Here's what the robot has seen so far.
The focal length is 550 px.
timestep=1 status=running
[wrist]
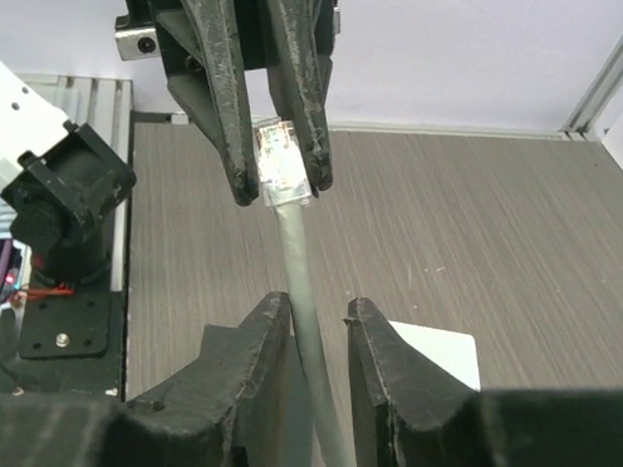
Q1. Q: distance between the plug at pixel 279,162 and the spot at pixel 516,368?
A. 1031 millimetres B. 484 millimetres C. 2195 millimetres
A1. B

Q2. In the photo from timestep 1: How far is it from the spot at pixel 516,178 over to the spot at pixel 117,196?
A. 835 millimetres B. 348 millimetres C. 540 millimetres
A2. C

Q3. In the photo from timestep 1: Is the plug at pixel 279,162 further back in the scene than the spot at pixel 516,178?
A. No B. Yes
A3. A

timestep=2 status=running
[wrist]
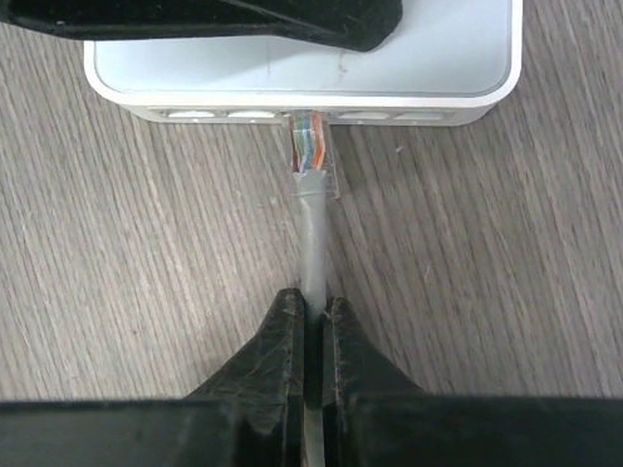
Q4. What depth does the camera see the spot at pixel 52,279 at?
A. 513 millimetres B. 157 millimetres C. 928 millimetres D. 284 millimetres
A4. B

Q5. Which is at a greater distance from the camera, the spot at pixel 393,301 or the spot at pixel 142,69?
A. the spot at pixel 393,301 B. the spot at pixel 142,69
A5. A

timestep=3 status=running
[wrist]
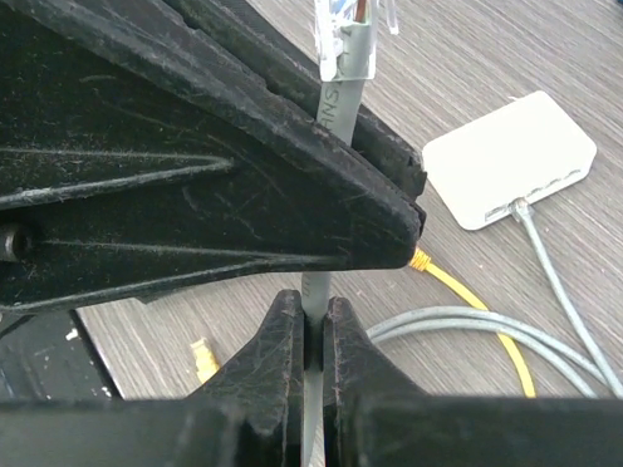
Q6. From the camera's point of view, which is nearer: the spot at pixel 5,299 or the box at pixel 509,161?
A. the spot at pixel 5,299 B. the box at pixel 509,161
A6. A

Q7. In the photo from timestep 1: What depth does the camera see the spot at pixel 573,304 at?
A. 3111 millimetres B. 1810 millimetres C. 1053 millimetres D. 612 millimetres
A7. D

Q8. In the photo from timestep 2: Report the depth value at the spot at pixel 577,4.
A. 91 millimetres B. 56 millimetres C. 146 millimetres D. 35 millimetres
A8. C

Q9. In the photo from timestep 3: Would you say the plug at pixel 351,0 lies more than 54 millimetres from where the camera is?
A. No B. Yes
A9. B

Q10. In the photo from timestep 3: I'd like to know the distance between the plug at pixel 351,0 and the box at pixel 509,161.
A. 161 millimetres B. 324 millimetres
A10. B

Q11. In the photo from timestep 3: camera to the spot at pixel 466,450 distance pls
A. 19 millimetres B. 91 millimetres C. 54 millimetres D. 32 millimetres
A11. D

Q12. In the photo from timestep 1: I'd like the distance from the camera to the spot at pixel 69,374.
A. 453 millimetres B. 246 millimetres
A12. A

